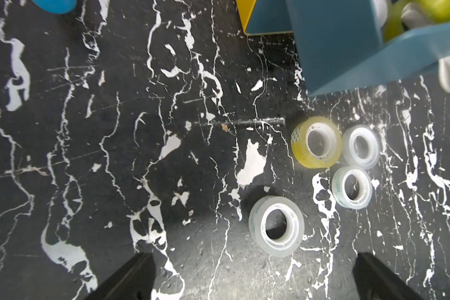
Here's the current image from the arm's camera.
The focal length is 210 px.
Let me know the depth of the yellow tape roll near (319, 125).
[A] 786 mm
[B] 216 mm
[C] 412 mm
B
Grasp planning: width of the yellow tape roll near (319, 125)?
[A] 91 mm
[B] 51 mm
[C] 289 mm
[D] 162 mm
B
